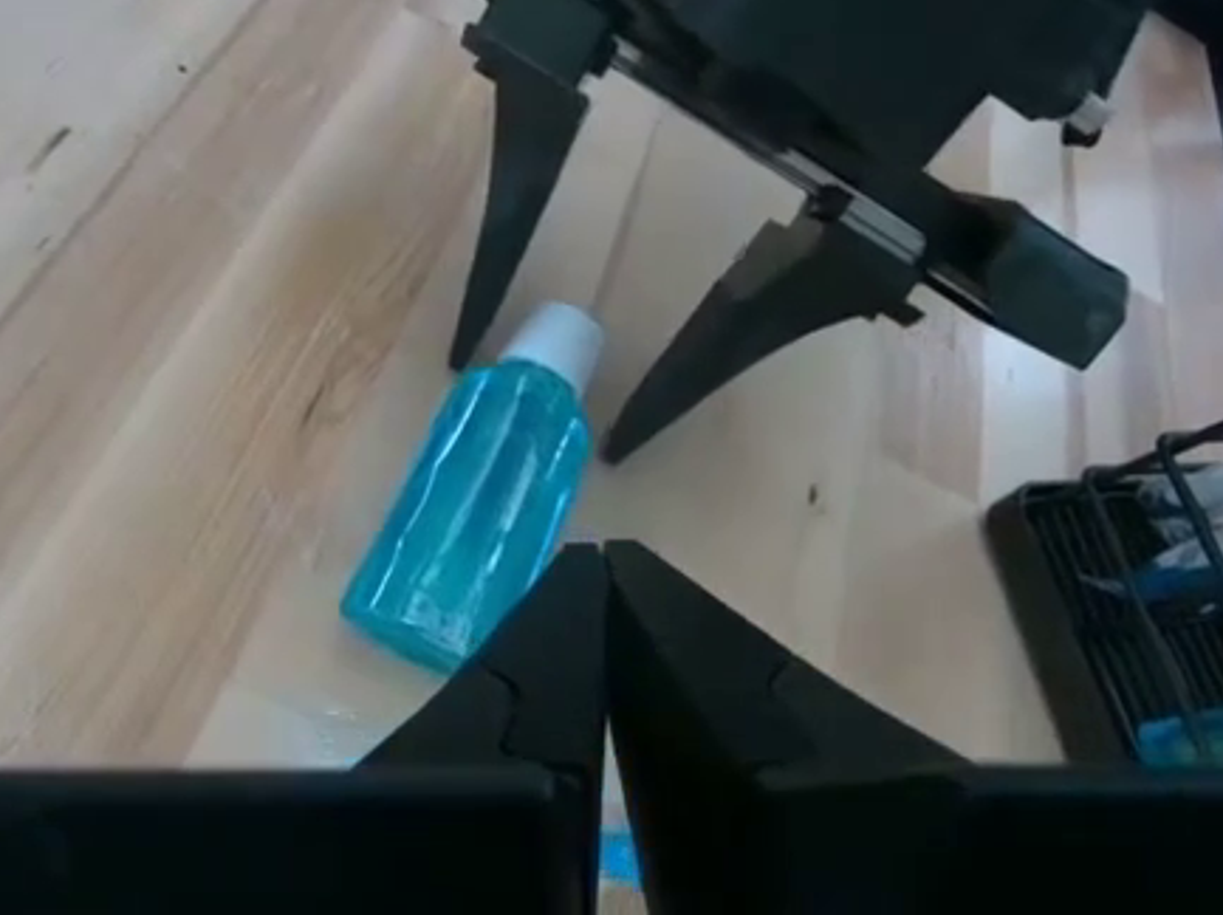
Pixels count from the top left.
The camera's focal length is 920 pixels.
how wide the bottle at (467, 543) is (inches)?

I'd put it at 1.3 in.

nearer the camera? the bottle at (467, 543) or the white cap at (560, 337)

The bottle, it seems.

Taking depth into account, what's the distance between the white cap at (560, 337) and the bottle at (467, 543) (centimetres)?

About 5.8 cm apart.

